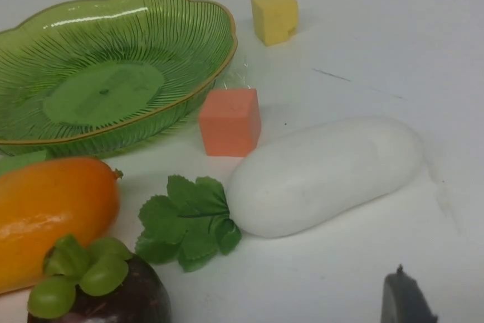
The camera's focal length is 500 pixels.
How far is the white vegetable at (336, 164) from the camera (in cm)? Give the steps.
Real span ≈ 12.4 cm
Edges: (229, 210), (415, 132)
Span in pixels = √((415 - 229)² + (210 - 132)²) = 202 px
Distance = focal length · real span / span in pixels = 500 · 12.4 / 202 = 30.7 cm
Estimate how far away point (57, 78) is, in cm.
48.9
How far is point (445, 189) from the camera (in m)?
0.322
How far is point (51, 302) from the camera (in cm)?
21.4
